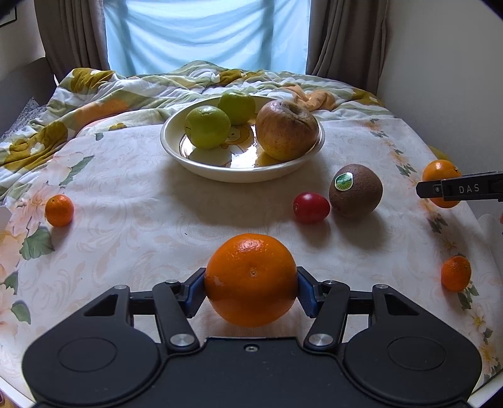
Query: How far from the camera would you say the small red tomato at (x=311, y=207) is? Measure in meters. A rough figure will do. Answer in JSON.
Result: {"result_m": 0.20}
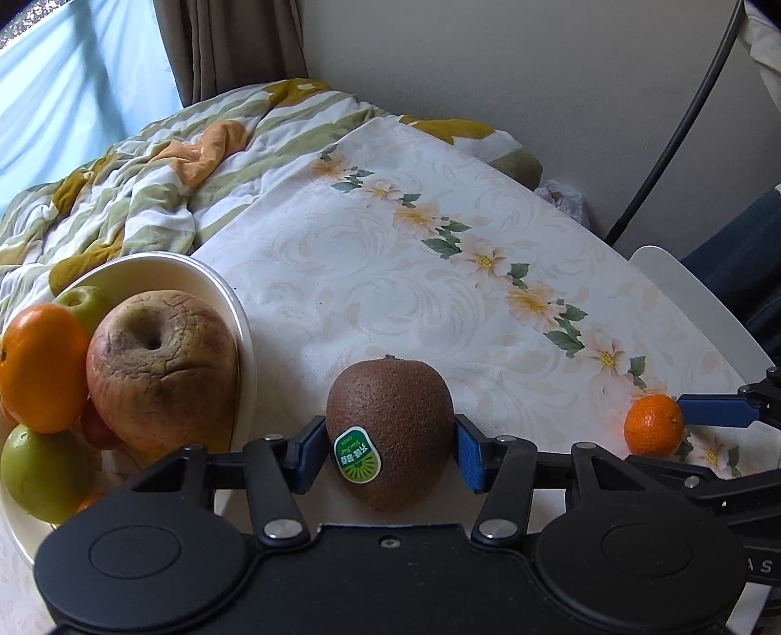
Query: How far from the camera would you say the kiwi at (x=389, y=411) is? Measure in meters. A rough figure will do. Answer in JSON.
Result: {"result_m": 0.13}
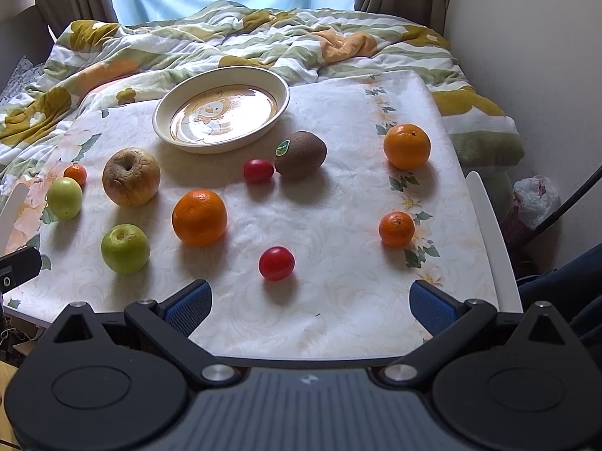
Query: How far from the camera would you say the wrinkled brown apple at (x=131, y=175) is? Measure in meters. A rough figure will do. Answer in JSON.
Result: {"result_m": 0.29}
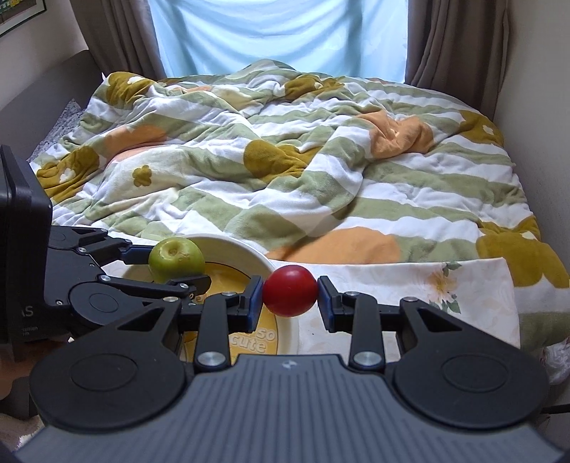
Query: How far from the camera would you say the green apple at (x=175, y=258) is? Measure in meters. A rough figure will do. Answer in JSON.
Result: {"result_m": 0.20}
